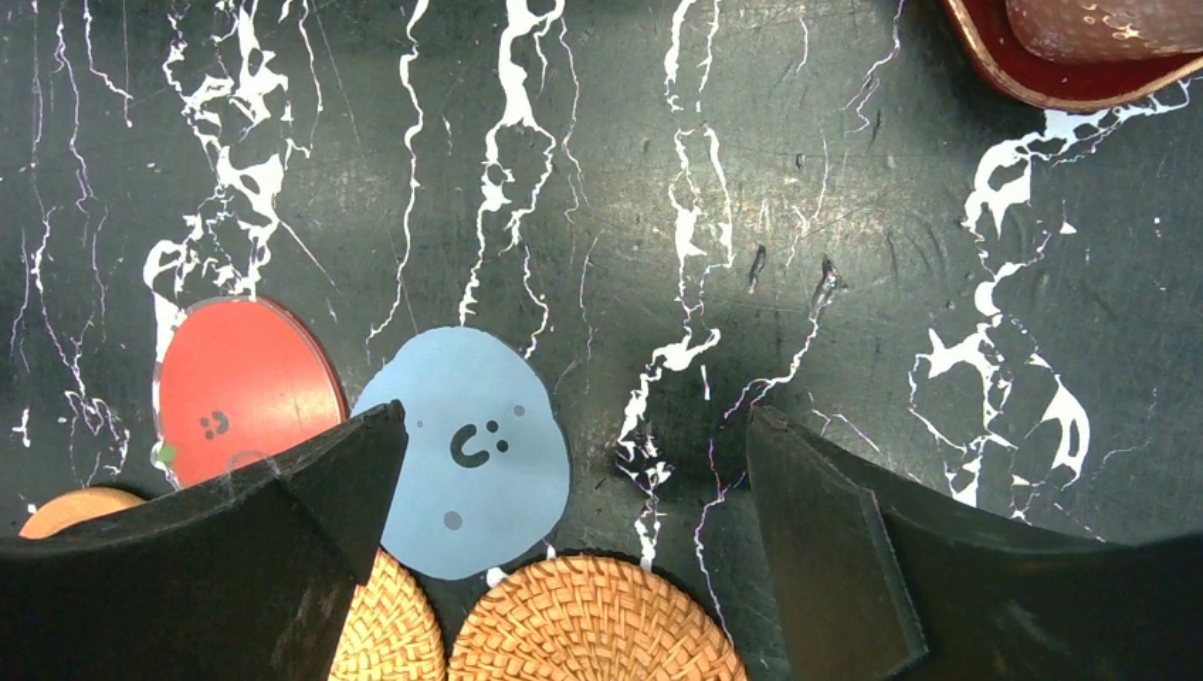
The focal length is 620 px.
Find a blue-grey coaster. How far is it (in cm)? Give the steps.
Pixel: (483, 485)
Edge pixels: (438, 329), (489, 567)
Apparent span = sqrt((489 - 438)^2 + (567 - 329)^2) = 243 px
True span: about 8.5 cm
Depth = focal length * true span / apparent span = 620 * 8.5 / 243 = 21.7 cm
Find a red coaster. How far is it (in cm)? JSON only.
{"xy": [248, 382], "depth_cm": 22.8}
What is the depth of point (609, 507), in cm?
20.8
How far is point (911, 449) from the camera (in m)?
0.188
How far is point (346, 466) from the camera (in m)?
0.116
